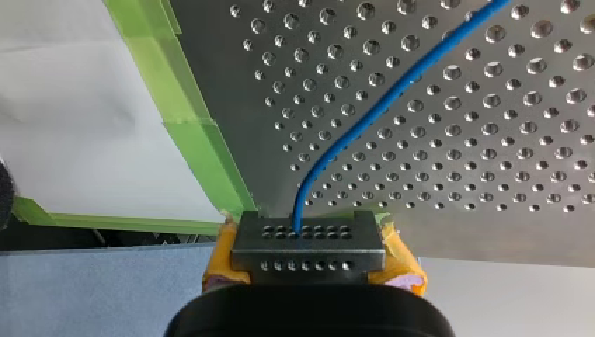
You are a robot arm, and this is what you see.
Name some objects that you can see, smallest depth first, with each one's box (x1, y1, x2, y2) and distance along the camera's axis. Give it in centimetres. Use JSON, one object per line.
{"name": "green tape", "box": [105, 0, 255, 219], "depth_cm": 25.7}
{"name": "white sheet", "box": [0, 0, 223, 222], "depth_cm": 36.0}
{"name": "green tape", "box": [13, 197, 219, 236], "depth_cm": 50.2}

